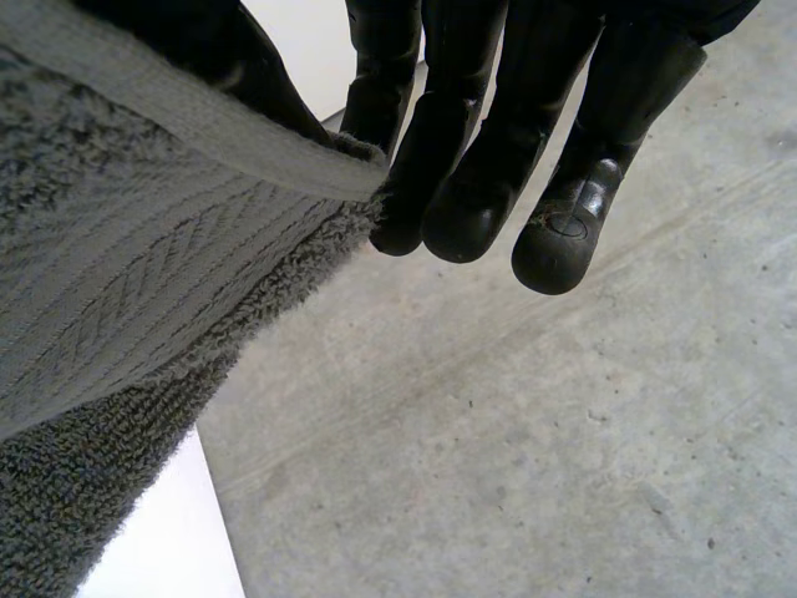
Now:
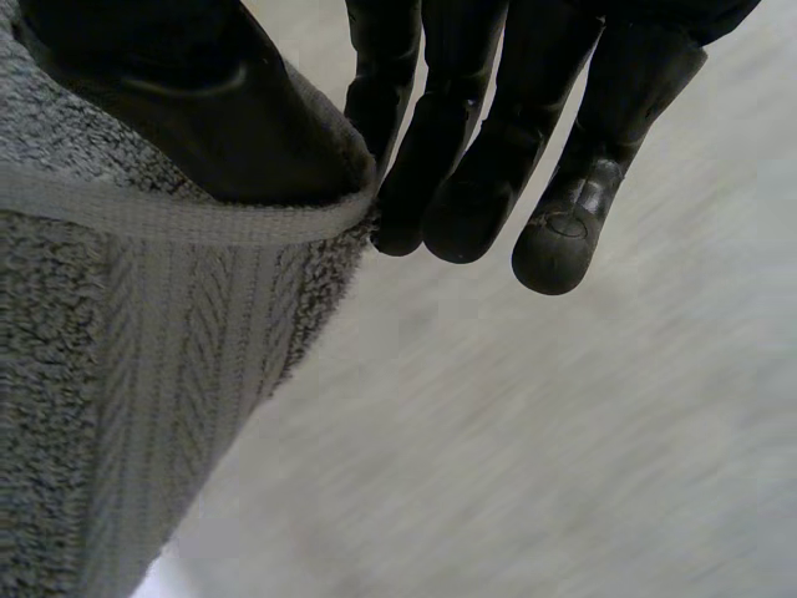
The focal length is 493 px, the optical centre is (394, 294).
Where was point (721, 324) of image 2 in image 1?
[772, 547]
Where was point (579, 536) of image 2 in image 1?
out of view
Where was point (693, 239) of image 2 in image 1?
[743, 463]
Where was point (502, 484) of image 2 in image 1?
out of view
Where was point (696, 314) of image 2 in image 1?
[746, 533]
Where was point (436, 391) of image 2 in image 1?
[507, 560]
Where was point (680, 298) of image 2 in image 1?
[730, 515]
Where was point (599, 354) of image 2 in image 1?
[653, 553]
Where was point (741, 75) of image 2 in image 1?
[789, 324]
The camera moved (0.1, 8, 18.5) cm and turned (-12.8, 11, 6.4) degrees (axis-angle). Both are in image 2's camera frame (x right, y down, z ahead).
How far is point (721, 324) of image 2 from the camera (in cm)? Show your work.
In image 1: (772, 547)
Lens distortion: small
With the camera's turn undone = (772, 547) rotated by (12.8, -11, -6.4) degrees = (635, 370)
Shift in x = 635 - 721 = -86 px
Pixels from centre = 635 - 394 = 241 px
Depth = (focal length * move right - pixels from centre * move ahead) / shift = (493 * 0.1 - 241 * 18.5) / (-86) = (49.3 - 4458.5) / (-86) = -4409.2 / (-86) = 51.3 cm
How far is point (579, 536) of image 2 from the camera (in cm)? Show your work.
In image 1: out of view, so can't triangulate
Depth by eye: about 50.2 cm
